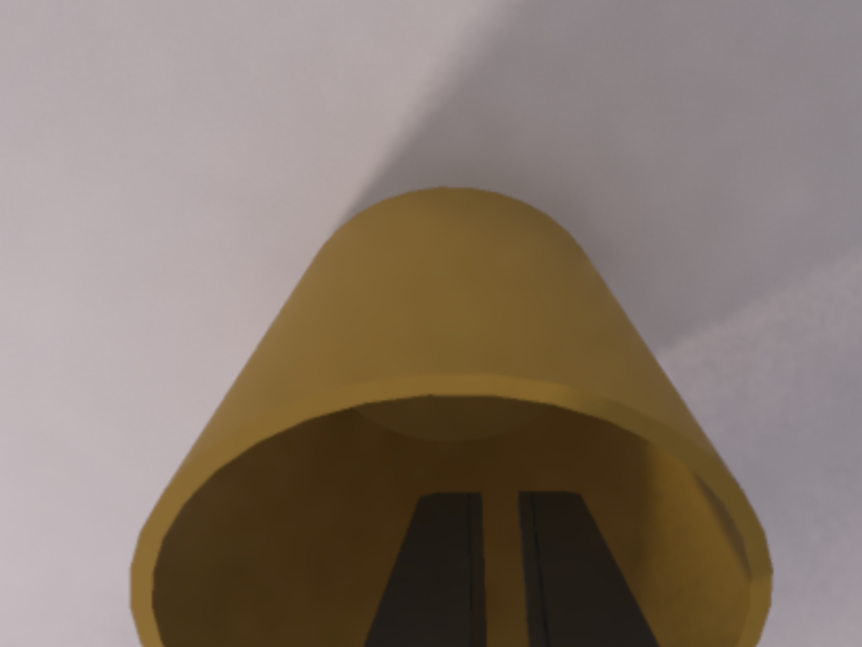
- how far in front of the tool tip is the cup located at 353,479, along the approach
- 3.1 cm.
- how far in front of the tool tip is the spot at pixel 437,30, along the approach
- 5.1 cm.
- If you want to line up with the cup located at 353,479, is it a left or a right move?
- Left, I think.
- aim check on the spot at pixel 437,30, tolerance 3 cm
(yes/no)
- No.
